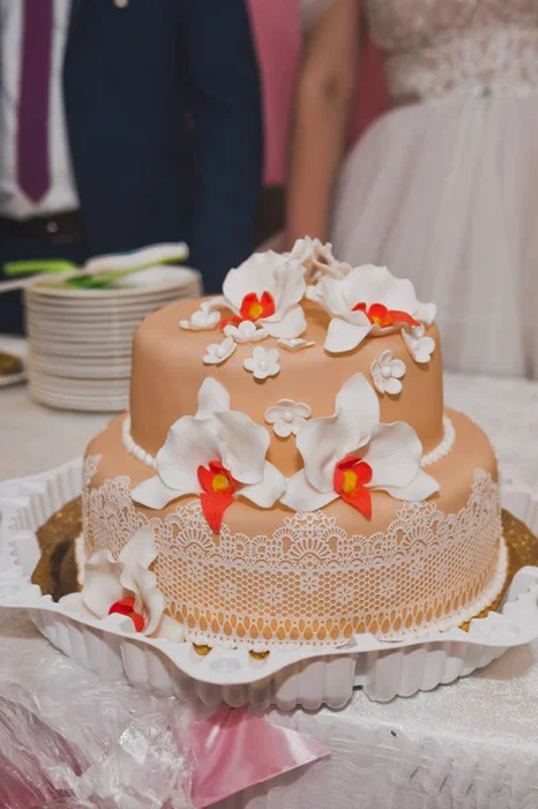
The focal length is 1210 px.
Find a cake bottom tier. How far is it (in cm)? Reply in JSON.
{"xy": [312, 553], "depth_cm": 75.9}
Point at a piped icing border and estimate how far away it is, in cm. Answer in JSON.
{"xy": [424, 463], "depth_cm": 82.3}
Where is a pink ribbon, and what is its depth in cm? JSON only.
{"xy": [243, 754], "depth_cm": 75.5}
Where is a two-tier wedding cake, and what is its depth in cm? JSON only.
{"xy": [291, 469], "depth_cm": 77.9}
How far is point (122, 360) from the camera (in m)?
1.228
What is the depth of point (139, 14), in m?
1.507
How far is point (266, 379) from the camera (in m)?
0.783
